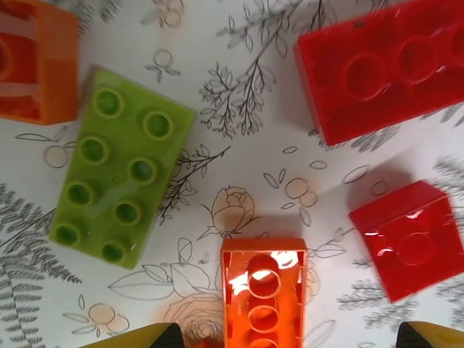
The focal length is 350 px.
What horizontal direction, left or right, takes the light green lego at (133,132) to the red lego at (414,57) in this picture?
Right
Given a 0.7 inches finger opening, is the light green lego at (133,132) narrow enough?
No
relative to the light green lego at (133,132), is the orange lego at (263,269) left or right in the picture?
Right
